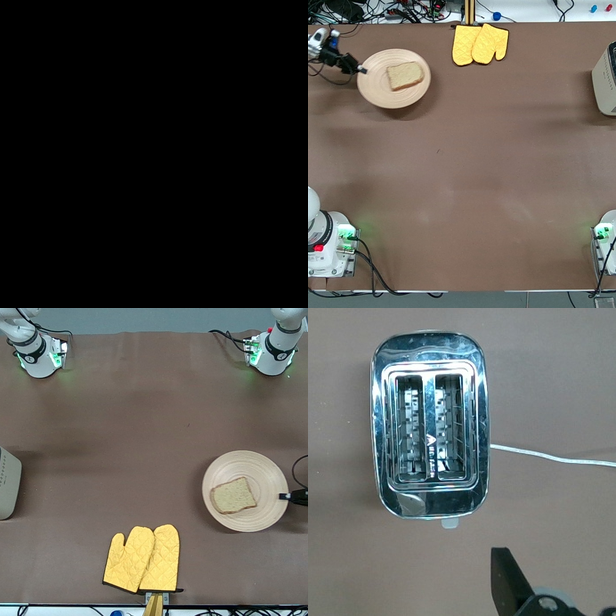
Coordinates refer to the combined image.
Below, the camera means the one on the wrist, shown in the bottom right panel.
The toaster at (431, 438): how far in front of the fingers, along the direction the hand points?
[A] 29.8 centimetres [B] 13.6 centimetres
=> [A]
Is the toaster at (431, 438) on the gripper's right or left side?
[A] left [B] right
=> [B]
